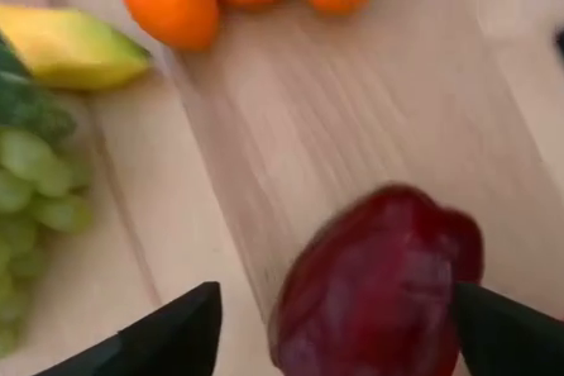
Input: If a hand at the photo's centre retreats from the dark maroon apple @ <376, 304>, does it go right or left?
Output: left
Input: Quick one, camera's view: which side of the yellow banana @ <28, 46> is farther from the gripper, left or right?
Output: left
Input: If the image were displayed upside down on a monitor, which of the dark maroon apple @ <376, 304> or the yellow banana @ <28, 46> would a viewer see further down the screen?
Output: the yellow banana
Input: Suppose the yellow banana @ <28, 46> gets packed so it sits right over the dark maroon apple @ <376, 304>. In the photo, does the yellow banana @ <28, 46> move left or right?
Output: right
